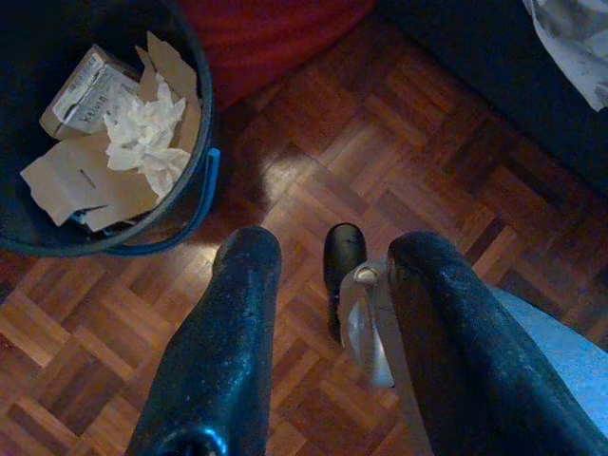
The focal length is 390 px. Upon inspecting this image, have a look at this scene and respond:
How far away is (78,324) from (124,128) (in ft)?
1.19

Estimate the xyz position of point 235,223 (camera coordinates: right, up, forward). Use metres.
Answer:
(-0.115, 0.008, 0.650)

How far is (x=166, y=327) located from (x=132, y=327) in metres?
0.06

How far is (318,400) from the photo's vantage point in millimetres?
638

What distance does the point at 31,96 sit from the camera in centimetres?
48.8

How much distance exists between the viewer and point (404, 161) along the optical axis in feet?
2.11

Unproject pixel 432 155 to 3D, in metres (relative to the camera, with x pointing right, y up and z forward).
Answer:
(0.220, 0.123, 0.641)

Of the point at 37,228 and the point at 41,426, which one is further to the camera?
the point at 41,426

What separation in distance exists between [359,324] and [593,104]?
1.370 feet

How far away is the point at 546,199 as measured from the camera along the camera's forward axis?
63.7 centimetres

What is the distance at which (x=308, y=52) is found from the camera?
60.6 cm

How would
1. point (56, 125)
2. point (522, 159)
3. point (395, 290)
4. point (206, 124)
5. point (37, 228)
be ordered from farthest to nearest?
1. point (522, 159)
2. point (56, 125)
3. point (37, 228)
4. point (206, 124)
5. point (395, 290)

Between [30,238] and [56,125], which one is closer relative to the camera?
[30,238]

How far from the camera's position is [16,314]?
661 millimetres

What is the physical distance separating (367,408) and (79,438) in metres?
0.49

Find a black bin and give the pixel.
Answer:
(194,114)

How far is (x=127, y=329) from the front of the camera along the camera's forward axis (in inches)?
25.74

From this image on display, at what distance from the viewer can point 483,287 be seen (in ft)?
0.24
